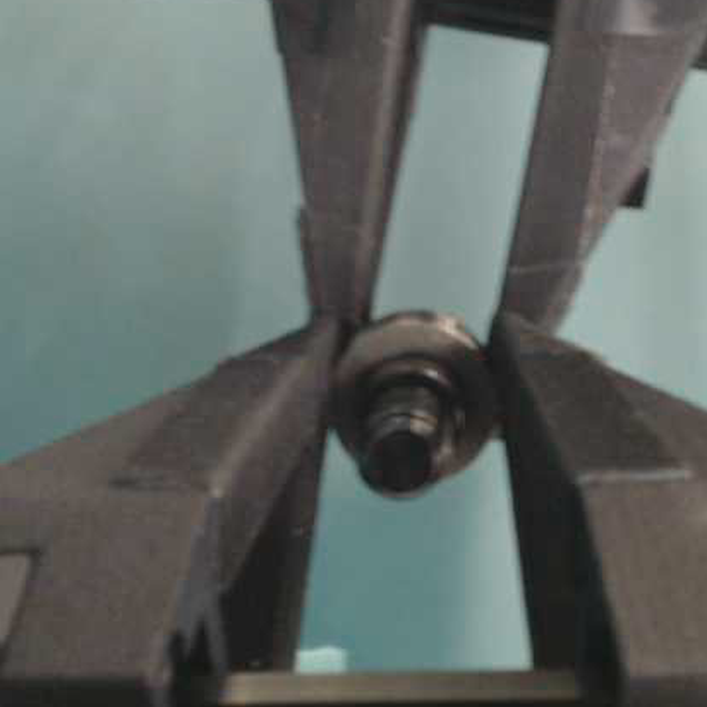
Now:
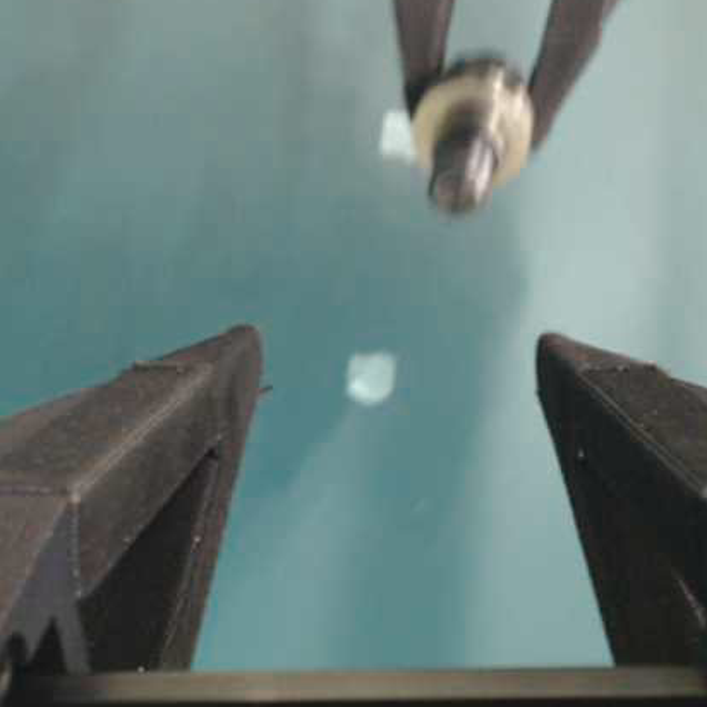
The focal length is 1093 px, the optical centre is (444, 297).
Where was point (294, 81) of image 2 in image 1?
[209, 262]
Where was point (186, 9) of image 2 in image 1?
[81, 177]
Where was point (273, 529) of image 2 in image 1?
out of view
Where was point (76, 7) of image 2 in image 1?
out of view
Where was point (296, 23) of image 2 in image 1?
[213, 190]
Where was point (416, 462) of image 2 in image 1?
out of view
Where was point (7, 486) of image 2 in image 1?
on the gripper
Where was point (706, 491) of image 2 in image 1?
on the gripper
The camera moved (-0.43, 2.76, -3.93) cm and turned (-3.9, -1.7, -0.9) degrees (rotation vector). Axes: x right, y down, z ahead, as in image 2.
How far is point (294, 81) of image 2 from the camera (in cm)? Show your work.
Match in image 1: (209, 262)
Lens distortion: small
Corrected for the turn = (209, 262) rotated by (3.9, 1.7, 0.9) degrees = (243, 184)
Parallax in y = 184 - 81 = 103 px
Pixels from centre = 184 - 297 = -113 px
Depth = (focal length * move down - pixels from centre * move ahead) / parallax = (1093 * 2.76 - (-113) * (-3.93)) / 103 = (3016.68 - 444.09) / 103 = 2572.59 / 103 = 25.0 cm
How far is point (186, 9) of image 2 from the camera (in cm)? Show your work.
Match in image 1: (81, 177)
Lens distortion: small
Corrected for the turn = (81, 177) rotated by (3.9, 1.7, 0.9) degrees = (116, 97)
Parallax in y = 97 - 9 = 88 px
Pixels from centre = 97 - 297 = -200 px
Depth = (focal length * move down - pixels from centre * move ahead) / parallax = (1093 * 2.76 - (-200) * (-3.93)) / 88 = (3016.68 - 786) / 88 = 2230.68 / 88 = 25.3 cm
